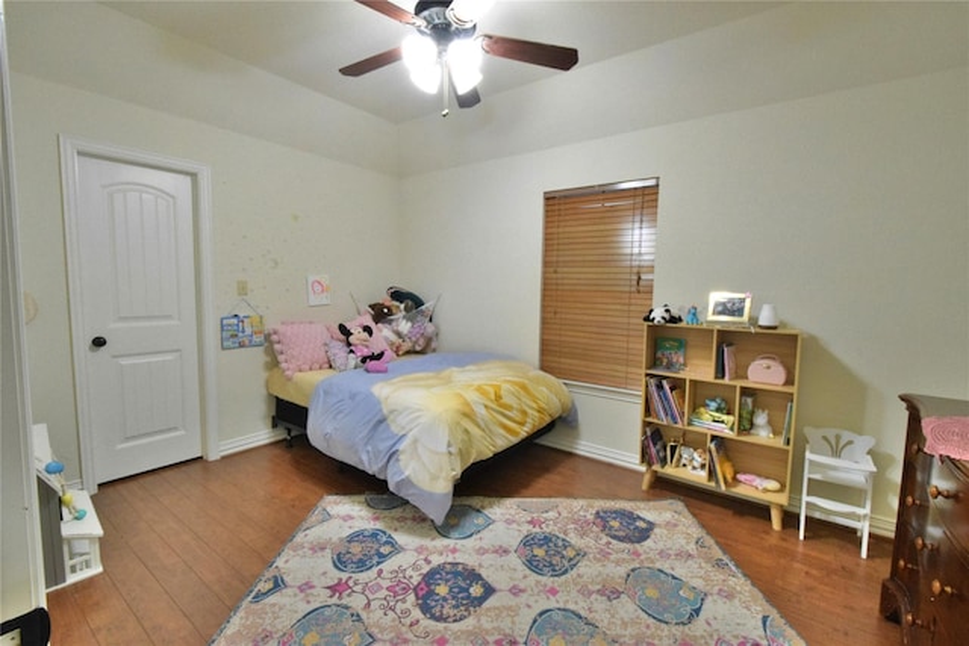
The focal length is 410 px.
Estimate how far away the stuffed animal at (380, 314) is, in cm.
372.3
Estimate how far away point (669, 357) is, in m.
2.719
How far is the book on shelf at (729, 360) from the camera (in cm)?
240.8
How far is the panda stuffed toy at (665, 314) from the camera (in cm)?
258.1
